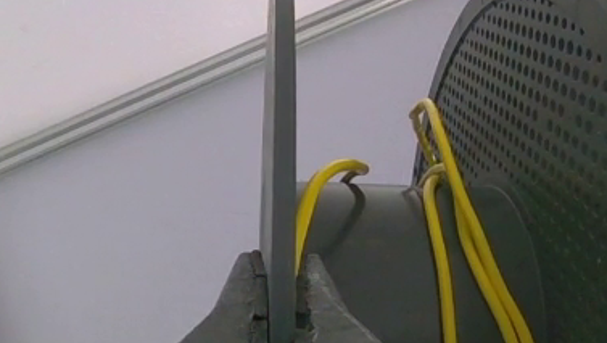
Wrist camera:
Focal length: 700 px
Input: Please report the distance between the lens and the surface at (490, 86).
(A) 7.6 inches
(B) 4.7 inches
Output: A
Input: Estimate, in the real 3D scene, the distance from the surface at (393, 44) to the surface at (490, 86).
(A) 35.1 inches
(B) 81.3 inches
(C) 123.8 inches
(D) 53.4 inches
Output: A
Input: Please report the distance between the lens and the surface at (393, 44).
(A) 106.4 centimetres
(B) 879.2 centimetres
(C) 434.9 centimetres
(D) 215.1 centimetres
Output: A
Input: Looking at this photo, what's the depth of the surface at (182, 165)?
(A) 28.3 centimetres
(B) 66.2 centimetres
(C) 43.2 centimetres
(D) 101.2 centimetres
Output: D
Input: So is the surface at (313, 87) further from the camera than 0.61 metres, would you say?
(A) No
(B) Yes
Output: B
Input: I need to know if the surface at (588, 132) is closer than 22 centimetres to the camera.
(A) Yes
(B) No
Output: A
